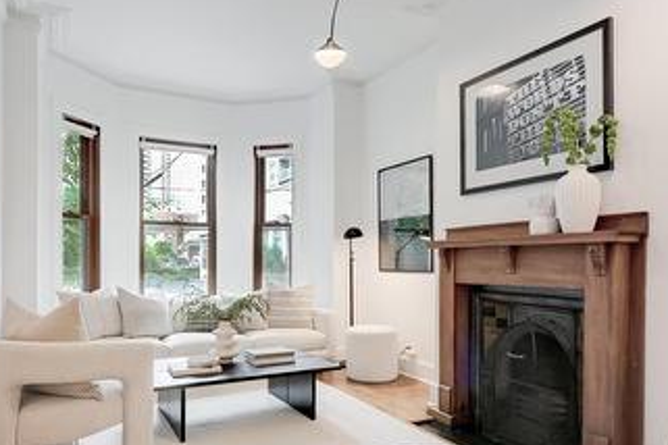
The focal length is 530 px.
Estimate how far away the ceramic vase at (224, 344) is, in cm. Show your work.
Opposite edges: (224, 321), (228, 366)
Actual size ≈ 30.4 cm
Size in pixels = √((228 - 224)² + (366 - 321)²) = 45 px
Depth = focal length · actual size / size in pixels = 530 · 30.4 / 45 = 358.0 cm
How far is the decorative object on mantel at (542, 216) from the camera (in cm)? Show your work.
Opposite edges: (542, 193), (542, 234)
Actual size ≈ 21.9 cm
Size in pixels = 234 - 193 = 41 px
Depth = focal length · actual size / size in pixels = 530 · 21.9 / 41 = 283.1 cm
